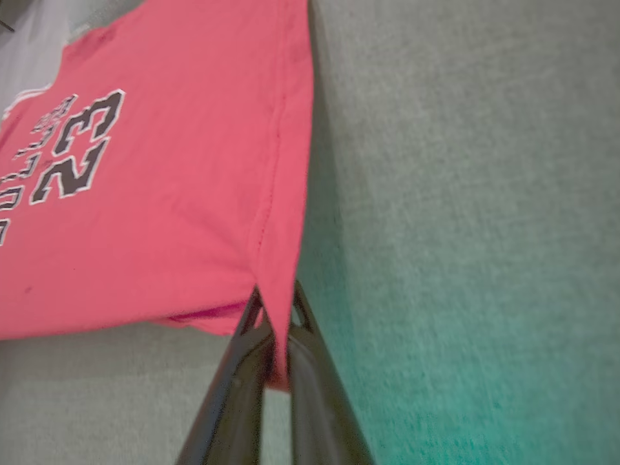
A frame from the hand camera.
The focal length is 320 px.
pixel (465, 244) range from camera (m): 0.115
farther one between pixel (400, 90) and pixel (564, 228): pixel (400, 90)
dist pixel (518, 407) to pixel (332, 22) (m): 0.174
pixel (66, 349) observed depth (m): 0.176
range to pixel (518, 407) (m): 0.101
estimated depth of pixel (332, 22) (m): 0.159
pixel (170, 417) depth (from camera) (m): 0.141
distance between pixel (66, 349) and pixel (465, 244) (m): 0.219
